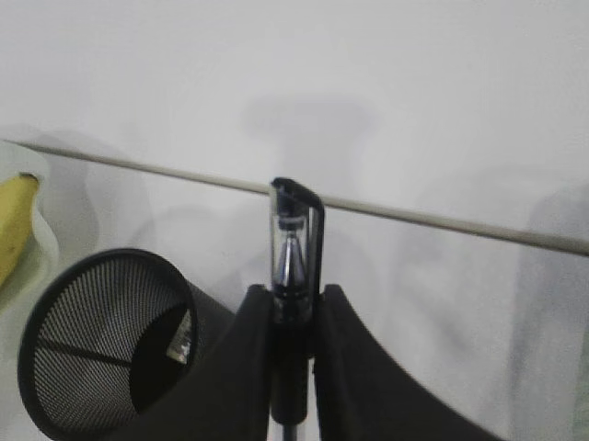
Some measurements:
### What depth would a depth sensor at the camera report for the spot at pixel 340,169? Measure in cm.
32.9 cm

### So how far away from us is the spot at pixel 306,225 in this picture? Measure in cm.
10.1 cm

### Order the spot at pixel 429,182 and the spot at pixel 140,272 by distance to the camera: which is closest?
the spot at pixel 140,272

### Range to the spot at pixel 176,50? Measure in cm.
40.8 cm

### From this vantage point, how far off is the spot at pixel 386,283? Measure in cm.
28.8 cm

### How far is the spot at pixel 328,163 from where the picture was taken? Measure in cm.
33.3 cm

